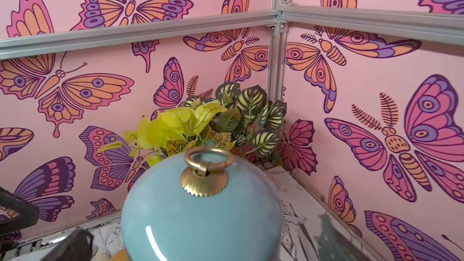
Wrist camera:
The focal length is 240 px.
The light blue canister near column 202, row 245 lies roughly 0.008 metres from the fingertips.
